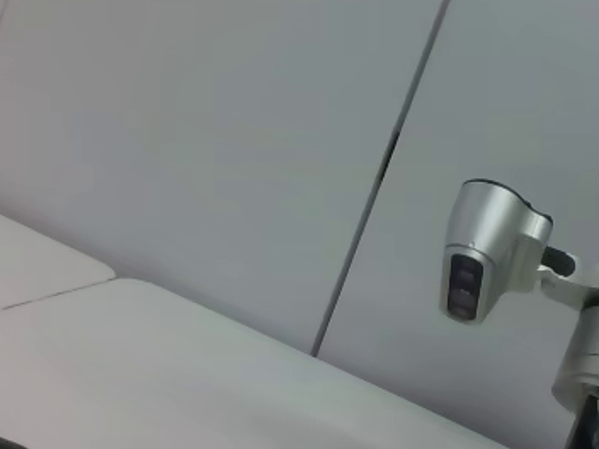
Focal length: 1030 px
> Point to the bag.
No bag in this image.
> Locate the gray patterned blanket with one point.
Gray patterned blanket not found.
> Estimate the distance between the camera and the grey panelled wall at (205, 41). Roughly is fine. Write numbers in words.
Thirty-five inches.
